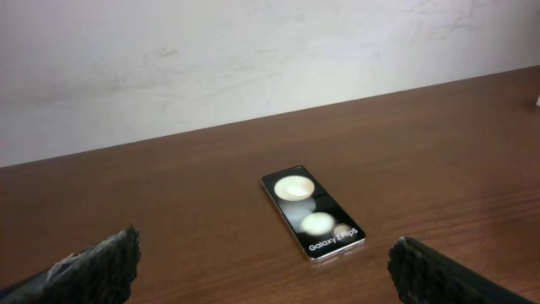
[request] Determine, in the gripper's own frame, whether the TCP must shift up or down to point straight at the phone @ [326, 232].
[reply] Down.
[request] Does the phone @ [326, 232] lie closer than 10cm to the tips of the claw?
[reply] No.
